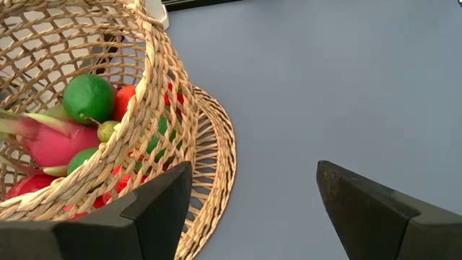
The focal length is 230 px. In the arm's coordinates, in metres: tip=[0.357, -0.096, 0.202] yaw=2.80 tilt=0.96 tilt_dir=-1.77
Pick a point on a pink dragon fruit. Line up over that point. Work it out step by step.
Pink dragon fruit: at (53, 140)
Going straight down, the gripper lands at: (278, 244)
Gap right in the picture ~ -0.271 m
Gap up in the picture ~ 0.116 m
Picture right, in the arm's axes = (cos(yaw), sin(yaw)) = (cos(2.80), sin(2.80)) = (-0.942, 0.335)
Picture up, in the arm's axes = (-sin(yaw), cos(yaw)) = (-0.335, -0.942)
Move = gap right * picture right + gap up * picture up = -0.271 * (-0.942, 0.335) + 0.116 * (-0.335, -0.942) = (0.216, -0.200) m
Goal = tip + move = (0.357, -0.096) + (0.216, -0.200) = (0.573, -0.296) m
Length of the move = sqrt(0.216**2 + (-0.200)**2) = 0.294 m
Lined up already (within 0.02 m)? 0.294 >= 0.02, so no
